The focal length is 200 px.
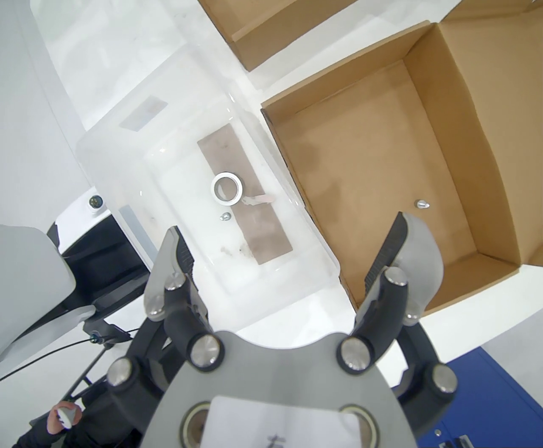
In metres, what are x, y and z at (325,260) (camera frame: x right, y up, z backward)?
(0.075, -0.072, -0.318)

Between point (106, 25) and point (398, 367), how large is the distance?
29.54 inches

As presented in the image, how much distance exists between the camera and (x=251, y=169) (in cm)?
30.9

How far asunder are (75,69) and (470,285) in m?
0.68

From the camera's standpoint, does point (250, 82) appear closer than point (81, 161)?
No

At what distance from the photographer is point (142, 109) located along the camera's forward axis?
231 mm

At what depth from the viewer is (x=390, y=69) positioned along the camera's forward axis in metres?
0.27

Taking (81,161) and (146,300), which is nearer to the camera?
(146,300)

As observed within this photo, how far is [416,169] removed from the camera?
287 millimetres

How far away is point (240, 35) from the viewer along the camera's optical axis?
8.66 inches

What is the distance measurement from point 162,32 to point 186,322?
41.0 cm

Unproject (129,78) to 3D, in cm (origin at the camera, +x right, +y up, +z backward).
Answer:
(-23.6, 21.4, -30.1)

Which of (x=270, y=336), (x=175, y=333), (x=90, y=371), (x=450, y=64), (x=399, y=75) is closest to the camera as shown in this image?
(x=175, y=333)

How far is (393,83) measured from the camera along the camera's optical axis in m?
0.27

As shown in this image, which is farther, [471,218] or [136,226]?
[471,218]

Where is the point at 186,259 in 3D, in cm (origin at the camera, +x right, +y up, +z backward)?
(-4.8, -2.4, -10.6)

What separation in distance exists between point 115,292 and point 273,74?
36.98 inches

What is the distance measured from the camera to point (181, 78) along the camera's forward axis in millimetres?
221

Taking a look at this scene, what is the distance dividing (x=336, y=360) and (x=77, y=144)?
32.5 cm

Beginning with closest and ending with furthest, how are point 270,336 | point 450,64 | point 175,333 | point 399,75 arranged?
point 175,333
point 450,64
point 399,75
point 270,336

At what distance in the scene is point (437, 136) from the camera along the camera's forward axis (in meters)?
0.28

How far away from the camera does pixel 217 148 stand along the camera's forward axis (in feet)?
1.01

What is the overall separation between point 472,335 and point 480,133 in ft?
1.07
